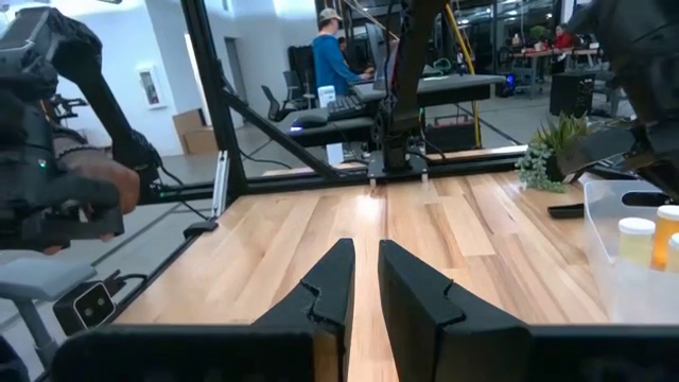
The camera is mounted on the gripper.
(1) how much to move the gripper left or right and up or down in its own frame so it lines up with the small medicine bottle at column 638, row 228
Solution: The sideways and vertical offset from the gripper's axis to the small medicine bottle at column 638, row 228 is 11 inches right and 4 inches down.
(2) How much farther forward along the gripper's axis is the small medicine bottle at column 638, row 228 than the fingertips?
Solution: About 8 inches along the axis.
